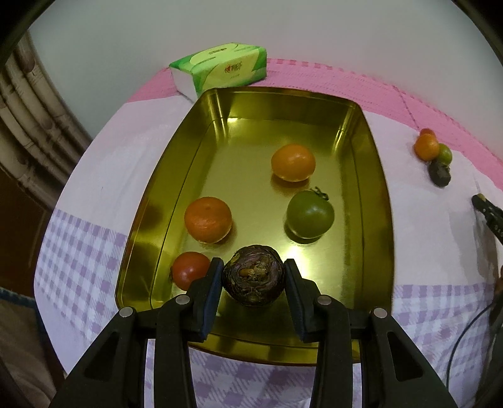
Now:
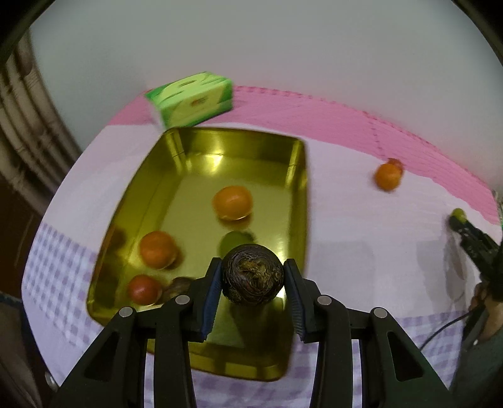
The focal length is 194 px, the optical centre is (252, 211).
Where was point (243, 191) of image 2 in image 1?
[305, 150]
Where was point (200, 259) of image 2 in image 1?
[258, 229]
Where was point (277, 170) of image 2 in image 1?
[326, 135]
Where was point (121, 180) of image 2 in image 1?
[150, 151]
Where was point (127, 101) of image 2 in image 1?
[142, 82]
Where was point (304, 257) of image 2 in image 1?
[386, 215]
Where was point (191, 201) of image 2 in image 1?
[240, 166]
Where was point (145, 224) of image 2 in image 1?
[185, 195]
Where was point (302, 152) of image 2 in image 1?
[356, 115]
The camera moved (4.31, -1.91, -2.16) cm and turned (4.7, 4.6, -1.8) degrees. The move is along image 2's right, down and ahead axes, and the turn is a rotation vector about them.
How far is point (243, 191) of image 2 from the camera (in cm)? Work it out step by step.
In image 1: (305, 150)
Lens distortion: small
With the camera's turn undone = (305, 150) rotated by (-4.7, -4.6, 1.8) degrees = (289, 169)
Parallax in x = 289 − 243 = 46 px
Pixels from centre = 289 − 252 = 37 px
Depth = (focal length × move right − pixels from centre × move ahead) ÷ parallax = (194 × 4.31 − 37 × (-2.16)) ÷ 46 = (836.14 − (-79.92)) ÷ 46 = 916.06 ÷ 46 = 19.9 cm
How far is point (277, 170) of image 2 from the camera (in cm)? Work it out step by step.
In image 1: (326, 135)
Lens distortion: too large to triangulate
Depth ≈ 24.0 cm
